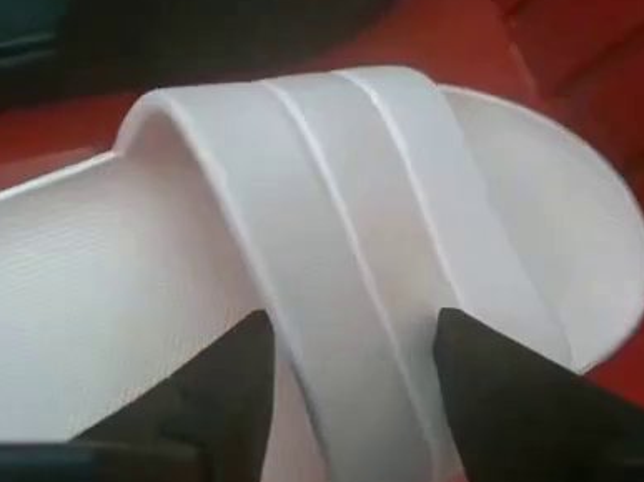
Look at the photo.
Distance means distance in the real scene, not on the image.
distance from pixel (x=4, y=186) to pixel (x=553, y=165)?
160 mm

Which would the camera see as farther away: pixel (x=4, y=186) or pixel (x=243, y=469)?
pixel (x=4, y=186)

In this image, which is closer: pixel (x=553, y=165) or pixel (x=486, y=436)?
pixel (x=486, y=436)

